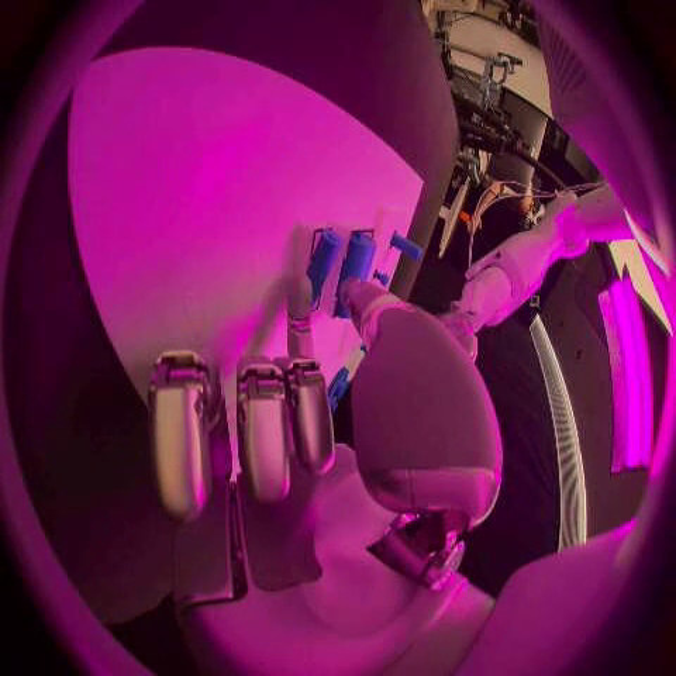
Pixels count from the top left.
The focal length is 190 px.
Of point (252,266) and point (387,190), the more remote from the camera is point (387,190).
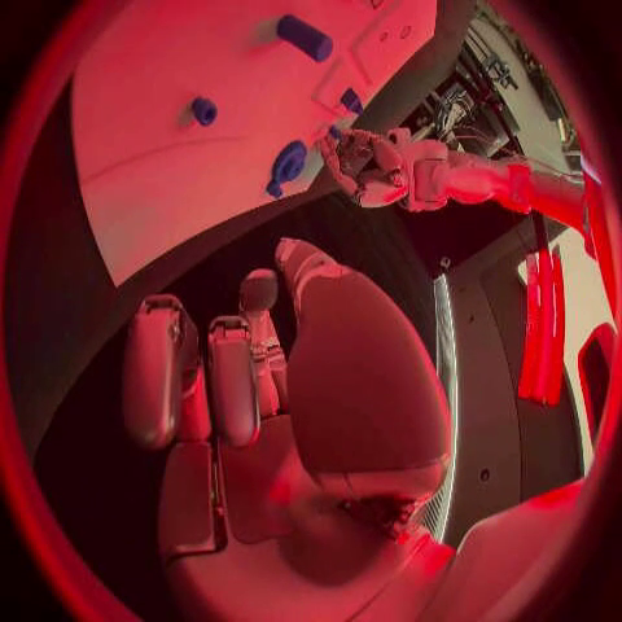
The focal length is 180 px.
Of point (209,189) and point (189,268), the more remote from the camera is point (189,268).
